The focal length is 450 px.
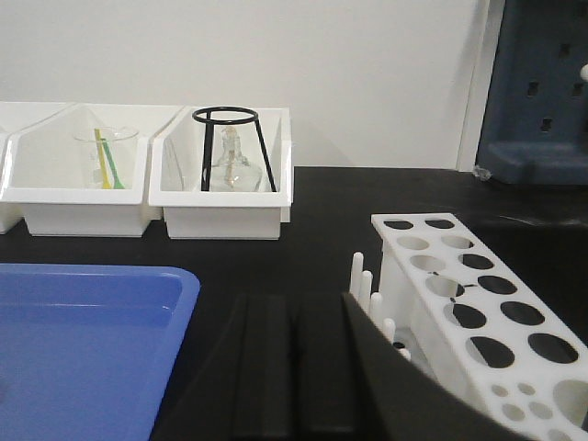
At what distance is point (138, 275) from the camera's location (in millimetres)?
410

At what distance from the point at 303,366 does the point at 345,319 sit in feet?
0.060

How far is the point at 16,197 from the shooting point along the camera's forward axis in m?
0.494

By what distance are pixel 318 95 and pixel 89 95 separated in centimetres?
37.1

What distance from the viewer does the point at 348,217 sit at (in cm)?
60.4

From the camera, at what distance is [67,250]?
0.512 meters

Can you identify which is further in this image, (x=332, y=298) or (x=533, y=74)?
(x=533, y=74)

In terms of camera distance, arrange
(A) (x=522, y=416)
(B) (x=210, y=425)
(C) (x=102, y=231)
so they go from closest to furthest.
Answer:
(B) (x=210, y=425), (A) (x=522, y=416), (C) (x=102, y=231)

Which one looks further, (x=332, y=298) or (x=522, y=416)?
(x=522, y=416)

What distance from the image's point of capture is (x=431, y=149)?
0.787 metres

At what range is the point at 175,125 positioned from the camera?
578 millimetres

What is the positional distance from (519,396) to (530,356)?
0.030 meters

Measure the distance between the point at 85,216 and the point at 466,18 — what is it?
0.612 meters

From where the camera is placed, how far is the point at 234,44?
0.713 metres

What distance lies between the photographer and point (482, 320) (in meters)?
0.261

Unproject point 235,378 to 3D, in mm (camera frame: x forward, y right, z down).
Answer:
(79, -10, 30)

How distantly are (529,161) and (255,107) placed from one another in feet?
1.415

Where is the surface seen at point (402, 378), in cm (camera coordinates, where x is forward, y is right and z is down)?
(7.6, 1.8, 2.8)

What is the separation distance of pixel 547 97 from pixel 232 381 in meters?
0.790

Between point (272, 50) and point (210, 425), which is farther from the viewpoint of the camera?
point (272, 50)

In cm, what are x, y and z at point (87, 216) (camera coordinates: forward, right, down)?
(52.2, -23.5, 1.0)

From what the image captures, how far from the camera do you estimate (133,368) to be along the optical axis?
348 mm

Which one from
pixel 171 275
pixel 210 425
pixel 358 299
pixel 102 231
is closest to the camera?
pixel 210 425
